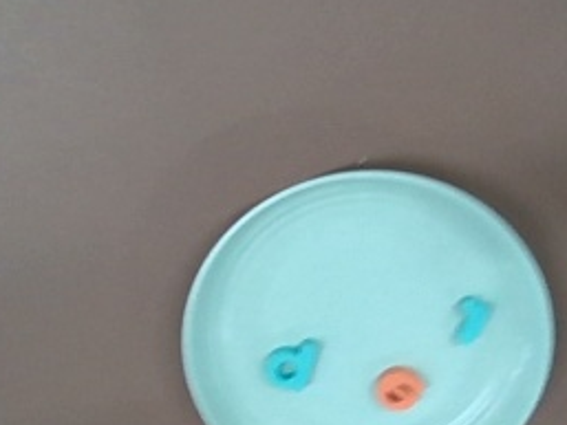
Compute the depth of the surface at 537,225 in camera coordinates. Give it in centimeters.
44.7 cm

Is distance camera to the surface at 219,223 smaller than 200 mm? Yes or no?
no

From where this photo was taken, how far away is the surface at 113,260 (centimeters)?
47.5 cm

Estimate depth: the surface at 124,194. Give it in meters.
0.464 m

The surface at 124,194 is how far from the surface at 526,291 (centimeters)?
21.7 cm

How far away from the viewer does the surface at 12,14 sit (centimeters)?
44.4 cm

